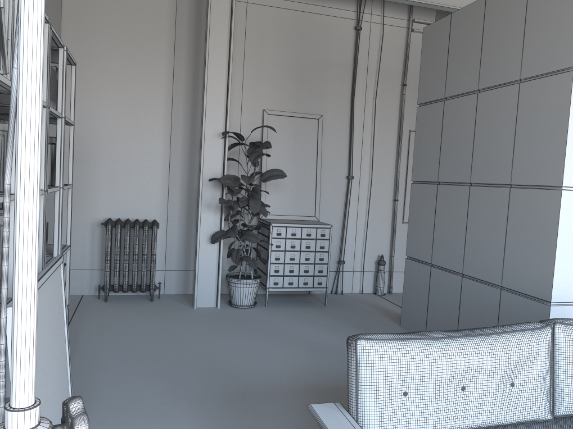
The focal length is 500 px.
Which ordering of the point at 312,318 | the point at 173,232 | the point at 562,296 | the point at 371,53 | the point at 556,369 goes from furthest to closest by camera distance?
the point at 371,53 > the point at 173,232 > the point at 312,318 > the point at 562,296 > the point at 556,369

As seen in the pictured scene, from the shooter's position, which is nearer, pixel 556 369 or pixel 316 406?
pixel 316 406

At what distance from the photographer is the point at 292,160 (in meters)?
6.59

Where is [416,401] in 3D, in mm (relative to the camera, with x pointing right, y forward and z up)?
(549, 2100, -787)

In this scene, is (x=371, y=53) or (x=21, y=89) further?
(x=371, y=53)

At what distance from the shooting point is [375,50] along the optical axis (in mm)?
6867

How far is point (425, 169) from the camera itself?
5.14 metres

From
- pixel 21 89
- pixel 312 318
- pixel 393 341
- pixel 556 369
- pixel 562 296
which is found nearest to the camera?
pixel 21 89

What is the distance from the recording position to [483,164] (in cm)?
428

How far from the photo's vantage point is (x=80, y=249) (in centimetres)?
603

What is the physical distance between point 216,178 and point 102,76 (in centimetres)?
190

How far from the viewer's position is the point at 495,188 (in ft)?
13.5

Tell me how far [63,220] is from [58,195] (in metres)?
3.26

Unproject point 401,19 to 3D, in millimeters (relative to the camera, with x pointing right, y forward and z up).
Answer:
(1602, 6932, 2708)

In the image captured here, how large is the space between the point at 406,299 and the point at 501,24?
2.85 meters

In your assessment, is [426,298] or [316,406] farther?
[426,298]

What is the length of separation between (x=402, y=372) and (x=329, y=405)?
350 mm

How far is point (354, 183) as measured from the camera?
22.8 feet

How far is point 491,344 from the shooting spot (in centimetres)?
222

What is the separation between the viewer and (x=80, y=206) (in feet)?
19.7

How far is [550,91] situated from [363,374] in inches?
106

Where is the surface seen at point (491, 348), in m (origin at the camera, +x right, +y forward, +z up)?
(0.91, 2.21, -0.59)

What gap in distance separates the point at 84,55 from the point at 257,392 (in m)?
4.45
